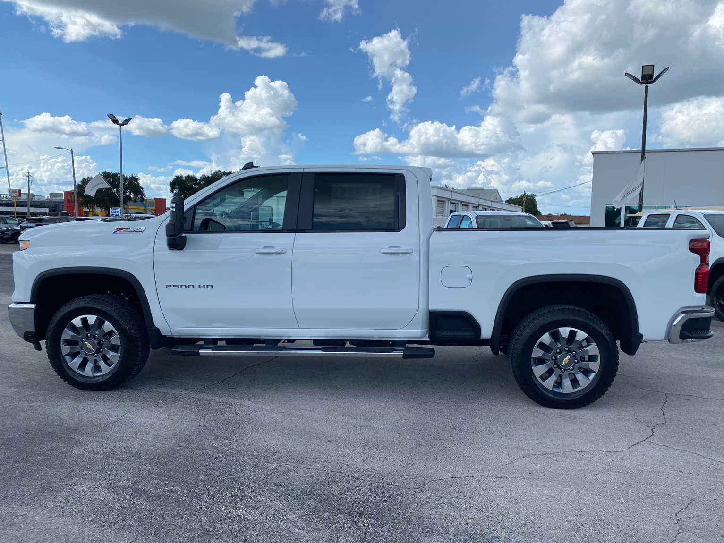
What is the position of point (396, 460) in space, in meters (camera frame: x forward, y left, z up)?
(3.54, -0.23, -1.27)

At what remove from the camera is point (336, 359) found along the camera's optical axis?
242 inches

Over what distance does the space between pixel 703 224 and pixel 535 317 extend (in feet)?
21.1

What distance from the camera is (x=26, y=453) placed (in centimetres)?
361

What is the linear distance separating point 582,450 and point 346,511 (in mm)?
1814

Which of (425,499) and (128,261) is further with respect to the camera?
(128,261)

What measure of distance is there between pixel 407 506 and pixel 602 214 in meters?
34.0

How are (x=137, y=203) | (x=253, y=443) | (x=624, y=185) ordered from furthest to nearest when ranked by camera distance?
(x=137, y=203), (x=624, y=185), (x=253, y=443)

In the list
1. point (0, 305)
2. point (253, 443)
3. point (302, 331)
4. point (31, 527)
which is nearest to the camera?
point (31, 527)

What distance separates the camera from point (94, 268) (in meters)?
4.70

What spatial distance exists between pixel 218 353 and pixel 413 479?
214 cm

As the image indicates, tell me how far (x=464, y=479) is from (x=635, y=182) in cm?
1519

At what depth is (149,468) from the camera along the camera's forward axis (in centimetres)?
341

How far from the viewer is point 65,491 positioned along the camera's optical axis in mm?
3117

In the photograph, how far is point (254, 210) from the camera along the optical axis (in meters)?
4.74

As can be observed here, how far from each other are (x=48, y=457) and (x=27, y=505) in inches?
25.4

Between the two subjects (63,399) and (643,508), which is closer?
(643,508)

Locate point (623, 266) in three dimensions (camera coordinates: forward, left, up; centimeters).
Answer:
(428, -211, 4)

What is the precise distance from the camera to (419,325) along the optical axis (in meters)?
4.58

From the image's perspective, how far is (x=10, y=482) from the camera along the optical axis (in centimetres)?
321

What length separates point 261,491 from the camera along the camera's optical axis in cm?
312

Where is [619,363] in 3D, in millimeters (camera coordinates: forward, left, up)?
(6122, -2982, -1069)

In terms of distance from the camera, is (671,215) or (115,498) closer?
(115,498)
